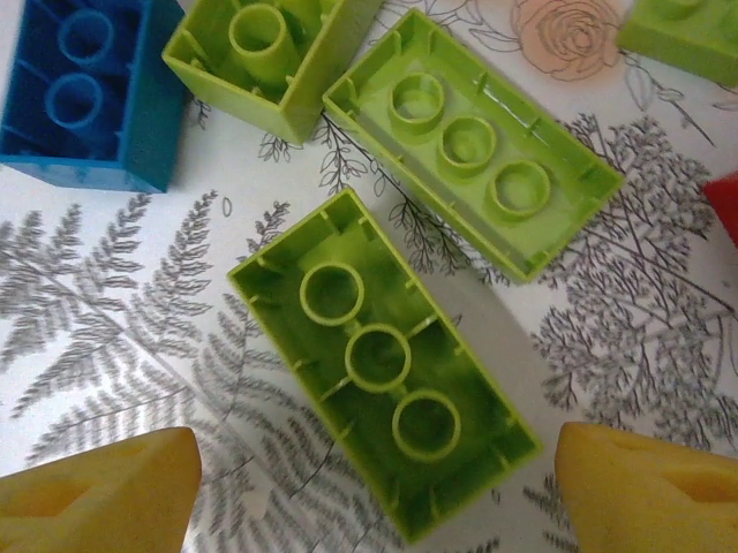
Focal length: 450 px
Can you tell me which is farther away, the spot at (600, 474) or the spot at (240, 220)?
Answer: spot at (240, 220)
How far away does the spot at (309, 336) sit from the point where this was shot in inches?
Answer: 4.2
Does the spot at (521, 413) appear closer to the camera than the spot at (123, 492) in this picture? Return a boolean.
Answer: False
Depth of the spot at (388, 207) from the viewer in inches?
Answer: 4.5
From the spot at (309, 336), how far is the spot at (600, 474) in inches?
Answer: 2.5
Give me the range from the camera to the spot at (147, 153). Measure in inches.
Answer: 4.2
